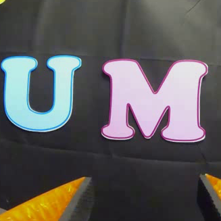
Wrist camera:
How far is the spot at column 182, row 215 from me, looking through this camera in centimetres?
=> around 52.7 cm
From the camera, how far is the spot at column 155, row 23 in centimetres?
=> around 50.9 cm
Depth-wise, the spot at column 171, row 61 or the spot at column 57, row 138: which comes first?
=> the spot at column 171, row 61
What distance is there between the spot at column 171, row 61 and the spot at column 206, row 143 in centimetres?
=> around 25.1 cm
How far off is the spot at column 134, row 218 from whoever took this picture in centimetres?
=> around 55.5 cm
